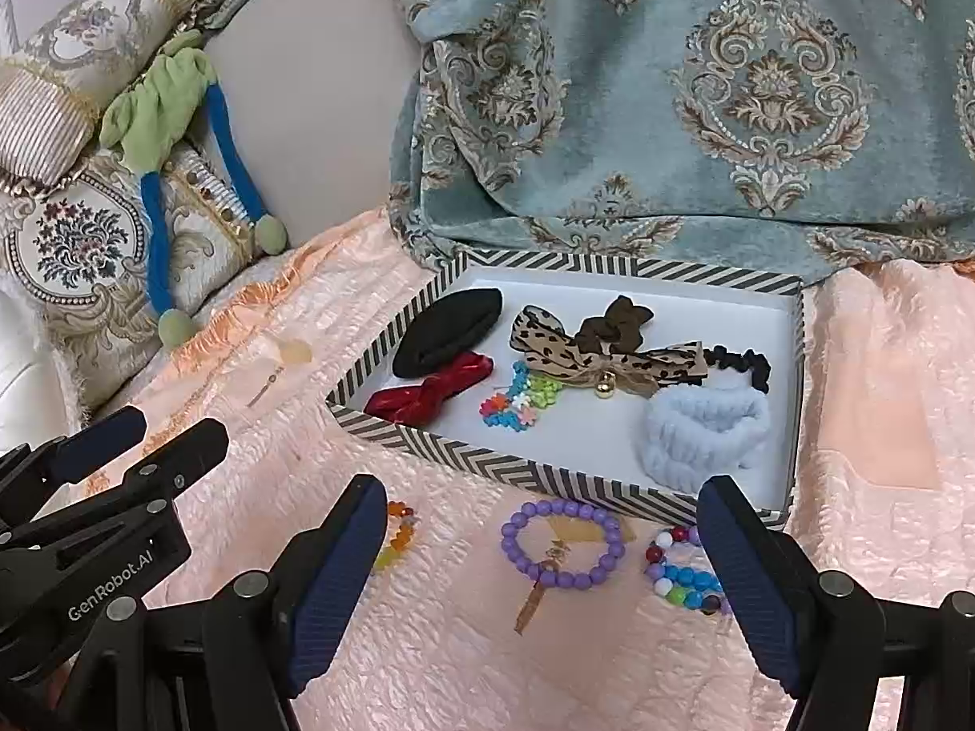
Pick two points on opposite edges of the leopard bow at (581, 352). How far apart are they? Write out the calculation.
Actual size ≈ 13.7 cm
Edge pixels: (511, 336), (701, 379)
Size in pixels = √((701 - 511)² + (379 - 336)²) = 195 px
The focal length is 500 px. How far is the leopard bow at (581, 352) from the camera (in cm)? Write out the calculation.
Distance = focal length × actual size / size in pixels = 500 × 13.7 / 195 = 35.1 cm
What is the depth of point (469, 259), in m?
0.502
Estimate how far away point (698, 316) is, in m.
0.399
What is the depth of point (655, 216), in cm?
49.9
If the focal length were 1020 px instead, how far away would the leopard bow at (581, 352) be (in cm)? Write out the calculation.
Distance = focal length × actual size / size in pixels = 1020 × 13.7 / 195 = 71.7 cm
